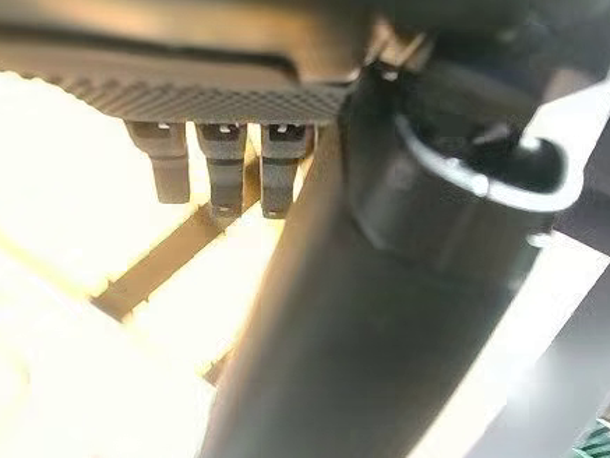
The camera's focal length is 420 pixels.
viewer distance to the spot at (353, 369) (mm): 69
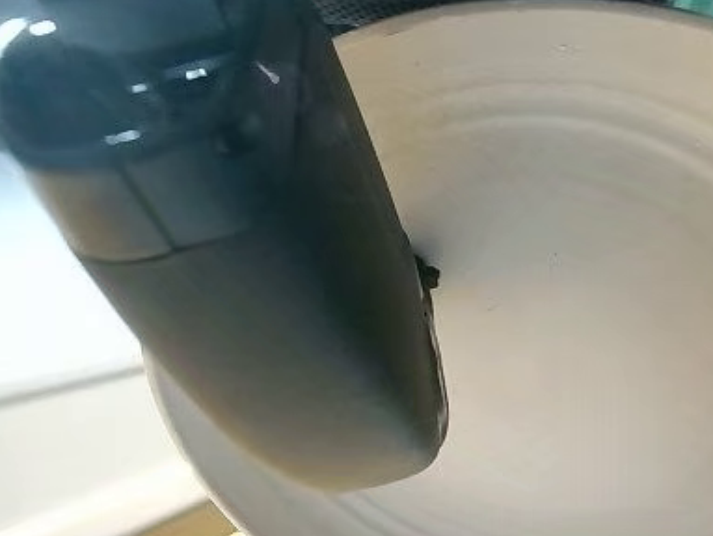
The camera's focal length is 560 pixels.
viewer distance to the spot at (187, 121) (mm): 47
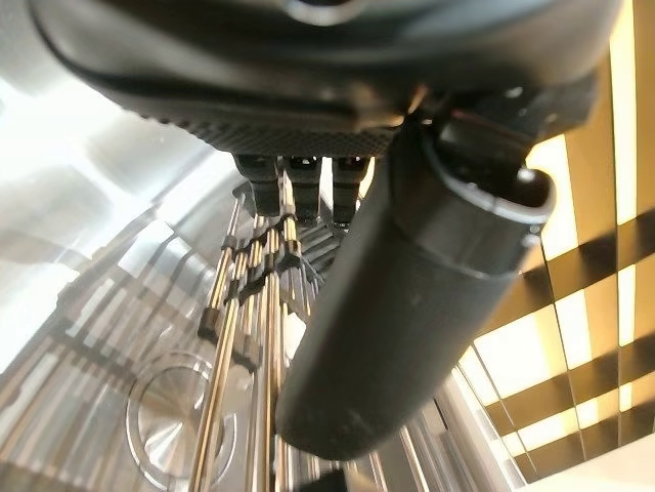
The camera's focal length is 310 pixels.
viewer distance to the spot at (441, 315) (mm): 59
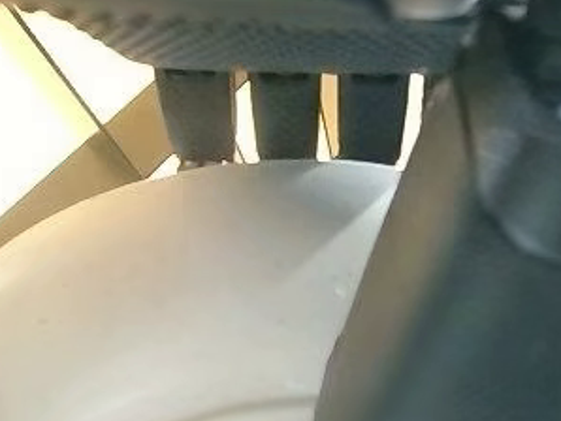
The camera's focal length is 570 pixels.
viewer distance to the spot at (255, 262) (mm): 102
